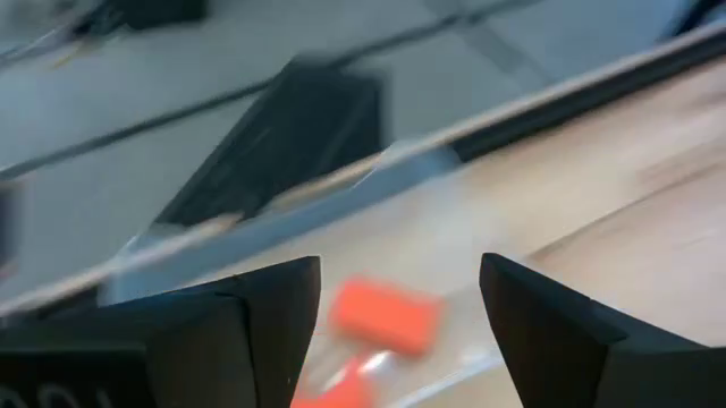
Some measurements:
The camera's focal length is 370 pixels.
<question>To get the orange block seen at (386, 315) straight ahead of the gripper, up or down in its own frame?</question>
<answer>Down.</answer>
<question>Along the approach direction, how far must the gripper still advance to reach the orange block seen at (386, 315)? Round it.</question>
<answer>Approximately 3 in.</answer>
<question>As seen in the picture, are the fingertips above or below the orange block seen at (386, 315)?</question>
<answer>Above.</answer>
